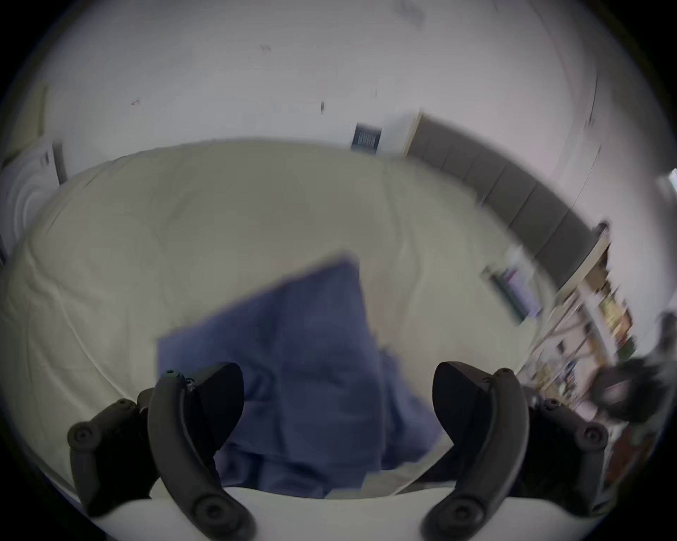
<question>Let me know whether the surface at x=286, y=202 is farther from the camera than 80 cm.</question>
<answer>no</answer>
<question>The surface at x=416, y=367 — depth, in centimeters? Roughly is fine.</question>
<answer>22</answer>
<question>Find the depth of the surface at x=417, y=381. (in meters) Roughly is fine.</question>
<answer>0.21</answer>
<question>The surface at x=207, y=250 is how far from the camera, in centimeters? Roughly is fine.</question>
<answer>23</answer>
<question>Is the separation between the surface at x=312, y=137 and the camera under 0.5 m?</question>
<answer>no</answer>
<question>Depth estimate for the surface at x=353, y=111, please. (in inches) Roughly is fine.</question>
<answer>34</answer>
